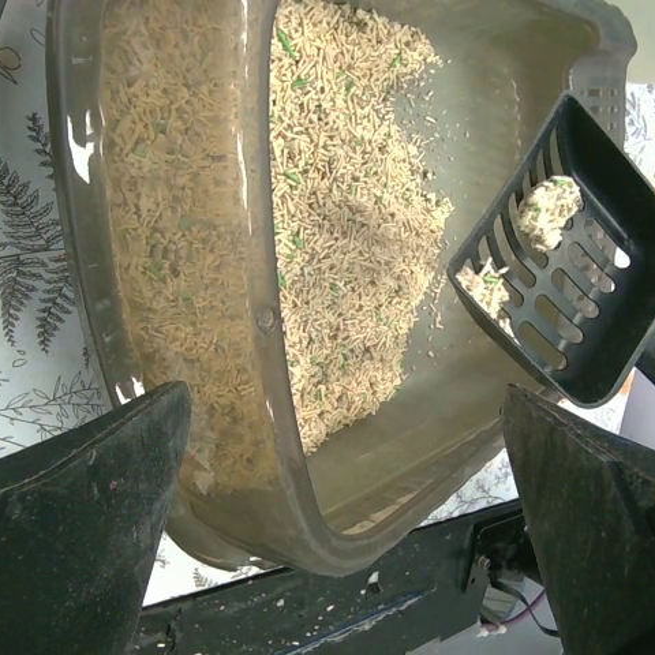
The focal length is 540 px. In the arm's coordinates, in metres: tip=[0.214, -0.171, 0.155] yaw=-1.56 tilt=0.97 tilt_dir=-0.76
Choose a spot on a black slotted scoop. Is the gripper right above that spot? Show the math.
Black slotted scoop: pixel (590, 300)
Where the gripper would land: (138, 321)
Gap right in the picture: about 0.161 m
Gap up in the picture: about 0.006 m
Picture right, in the arm's axes = (cos(yaw), sin(yaw)) = (cos(-1.56), sin(-1.56)) = (0.011, -1.000)
Picture up, in the arm's axes = (-sin(yaw), cos(yaw)) = (1.000, 0.011)
Move = gap right * picture right + gap up * picture up = 0.161 * (0.011, -1.000) + 0.006 * (1.000, 0.011) = (0.008, -0.161) m
New position = tip + move = (0.214, -0.171) + (0.008, -0.161) = (0.222, -0.332) m
Distance to move = sqrt(0.008^2 + (-0.161)^2) = 0.161 m
Lined up (within 0.02 m)? 0.161 >= 0.02, so no
